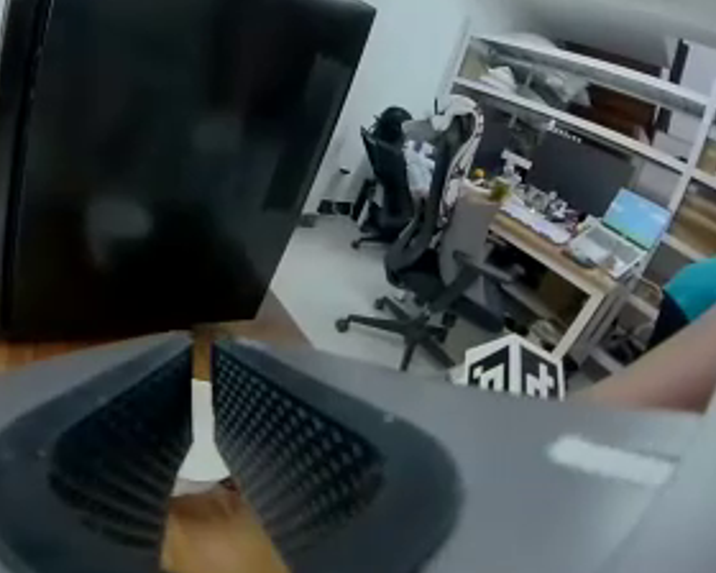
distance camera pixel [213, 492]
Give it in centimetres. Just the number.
38.0
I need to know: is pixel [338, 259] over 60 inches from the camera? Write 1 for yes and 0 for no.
1
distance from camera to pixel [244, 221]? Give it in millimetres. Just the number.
449
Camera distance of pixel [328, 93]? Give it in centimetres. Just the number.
41.1
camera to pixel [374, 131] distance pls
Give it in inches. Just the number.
94.5
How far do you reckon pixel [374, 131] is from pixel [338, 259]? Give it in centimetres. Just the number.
86.1
